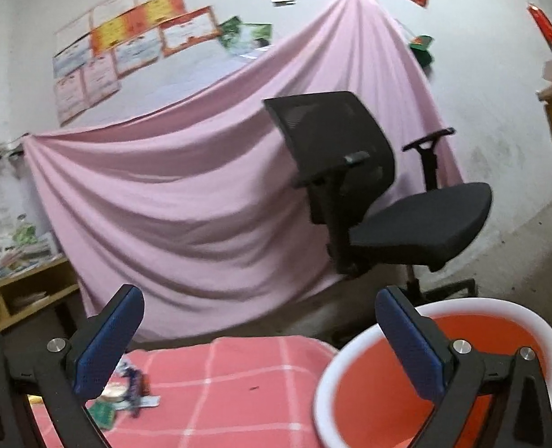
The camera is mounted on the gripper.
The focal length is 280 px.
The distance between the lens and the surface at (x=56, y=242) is 99 cm.
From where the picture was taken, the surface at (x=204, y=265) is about 105 cm away.
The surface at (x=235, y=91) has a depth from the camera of 101 cm.
